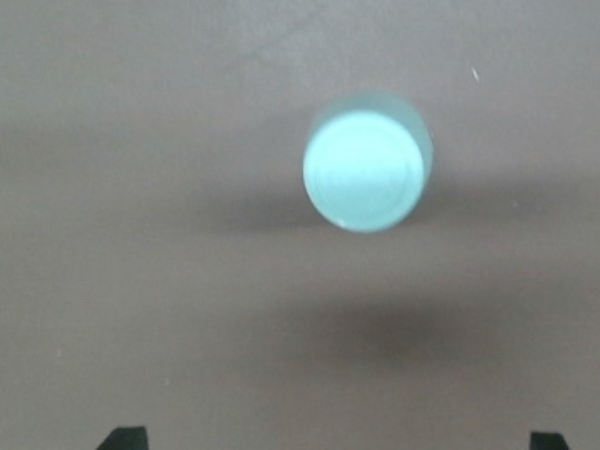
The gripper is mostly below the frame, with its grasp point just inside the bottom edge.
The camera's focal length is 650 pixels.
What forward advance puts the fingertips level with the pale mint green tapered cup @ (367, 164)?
6 inches

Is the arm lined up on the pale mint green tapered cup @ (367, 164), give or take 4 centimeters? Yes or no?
No

